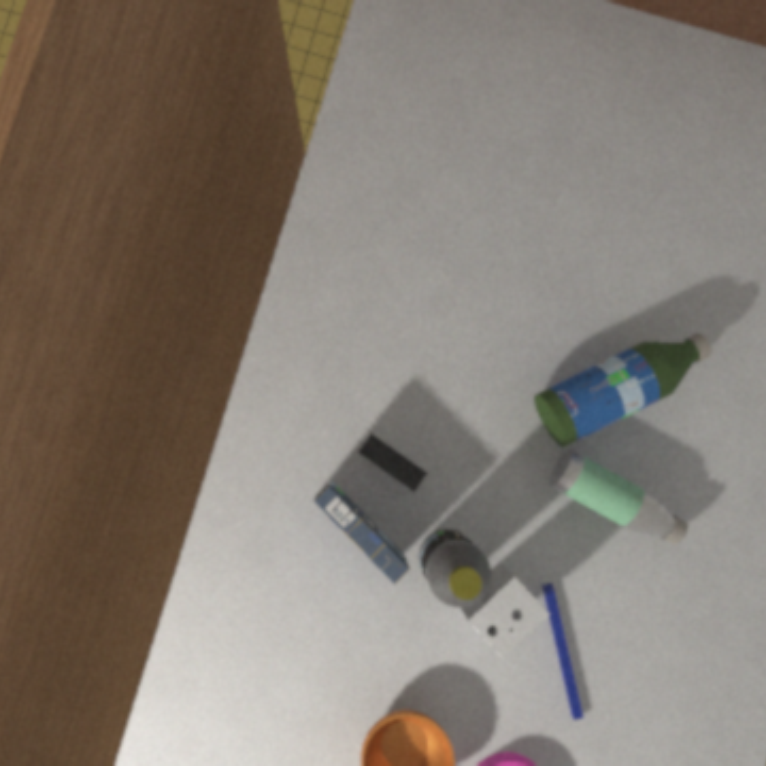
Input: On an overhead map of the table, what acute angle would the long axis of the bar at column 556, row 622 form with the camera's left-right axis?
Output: 78°
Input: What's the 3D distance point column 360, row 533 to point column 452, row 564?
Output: 10 cm
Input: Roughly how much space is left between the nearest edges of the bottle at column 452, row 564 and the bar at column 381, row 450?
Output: 5 cm
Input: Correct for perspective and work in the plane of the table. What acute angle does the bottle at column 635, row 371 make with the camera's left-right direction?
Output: 26°
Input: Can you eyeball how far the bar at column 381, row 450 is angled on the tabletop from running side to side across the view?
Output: 35°
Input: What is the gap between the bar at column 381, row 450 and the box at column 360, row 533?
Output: 4 cm
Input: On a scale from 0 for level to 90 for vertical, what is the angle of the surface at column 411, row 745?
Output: 0°
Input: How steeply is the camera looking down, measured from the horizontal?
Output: 86°
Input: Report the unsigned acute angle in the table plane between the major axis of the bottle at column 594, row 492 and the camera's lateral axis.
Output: 29°
